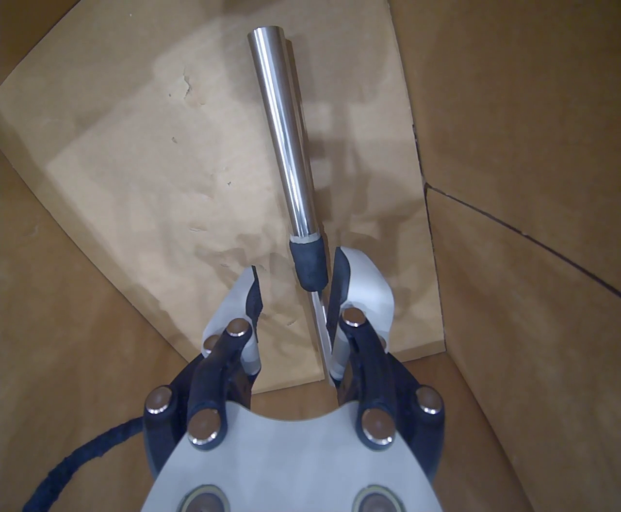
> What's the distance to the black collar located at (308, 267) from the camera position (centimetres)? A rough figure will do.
About 14 centimetres
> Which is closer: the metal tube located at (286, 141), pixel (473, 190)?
Pixel (473, 190)
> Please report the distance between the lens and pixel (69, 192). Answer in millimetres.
About 137 millimetres
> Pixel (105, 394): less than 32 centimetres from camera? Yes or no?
Yes
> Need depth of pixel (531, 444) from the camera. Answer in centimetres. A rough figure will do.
About 10 centimetres
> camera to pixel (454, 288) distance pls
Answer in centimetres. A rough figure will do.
About 14 centimetres
